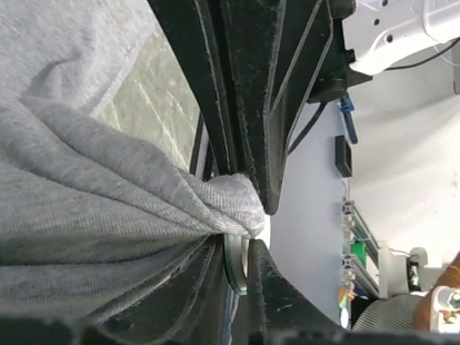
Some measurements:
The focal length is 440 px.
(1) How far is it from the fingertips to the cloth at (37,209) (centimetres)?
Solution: ~6.4 cm
